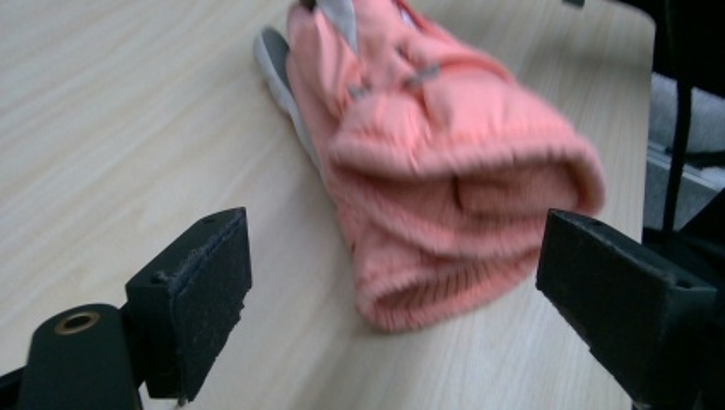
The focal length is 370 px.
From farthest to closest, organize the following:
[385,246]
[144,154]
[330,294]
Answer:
[144,154], [330,294], [385,246]

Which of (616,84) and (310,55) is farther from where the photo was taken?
(616,84)

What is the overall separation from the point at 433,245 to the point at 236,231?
0.287ft

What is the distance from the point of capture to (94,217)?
18.9 cm

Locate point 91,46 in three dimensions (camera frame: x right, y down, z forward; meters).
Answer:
(-0.189, -0.111, 0.257)

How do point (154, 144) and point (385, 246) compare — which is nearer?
point (385, 246)

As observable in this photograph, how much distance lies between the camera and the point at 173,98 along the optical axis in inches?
9.45

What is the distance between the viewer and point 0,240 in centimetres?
17.8

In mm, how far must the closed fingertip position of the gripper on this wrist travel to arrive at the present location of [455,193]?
45

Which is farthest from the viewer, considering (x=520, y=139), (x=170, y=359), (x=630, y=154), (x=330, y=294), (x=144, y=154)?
(x=630, y=154)

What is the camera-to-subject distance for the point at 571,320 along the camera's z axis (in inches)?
3.22

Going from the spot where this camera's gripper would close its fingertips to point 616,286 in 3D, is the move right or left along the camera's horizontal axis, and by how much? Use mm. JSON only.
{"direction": "right", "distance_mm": 38}

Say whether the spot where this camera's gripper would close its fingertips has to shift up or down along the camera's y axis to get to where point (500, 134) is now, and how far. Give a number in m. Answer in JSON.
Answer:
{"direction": "up", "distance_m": 0.032}

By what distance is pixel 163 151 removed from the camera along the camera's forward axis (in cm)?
21.7

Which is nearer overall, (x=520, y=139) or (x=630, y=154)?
(x=520, y=139)

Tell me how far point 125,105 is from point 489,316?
0.818ft

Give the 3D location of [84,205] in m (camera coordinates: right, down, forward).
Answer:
(-0.145, 0.000, 0.192)

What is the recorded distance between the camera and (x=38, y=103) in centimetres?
22.5

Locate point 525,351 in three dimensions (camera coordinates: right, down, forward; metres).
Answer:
(0.080, 0.072, 0.182)

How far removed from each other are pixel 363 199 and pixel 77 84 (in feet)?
0.71

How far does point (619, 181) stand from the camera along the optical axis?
25.1cm

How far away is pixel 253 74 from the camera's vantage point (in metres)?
0.26

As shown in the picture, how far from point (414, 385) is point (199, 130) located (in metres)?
0.19

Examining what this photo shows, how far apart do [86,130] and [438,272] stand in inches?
8.55

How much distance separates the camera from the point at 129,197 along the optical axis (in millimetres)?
198

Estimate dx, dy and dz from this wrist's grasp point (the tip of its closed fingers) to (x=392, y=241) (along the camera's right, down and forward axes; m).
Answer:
(0.003, 0.008, 0.042)

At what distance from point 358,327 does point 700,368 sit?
0.441ft
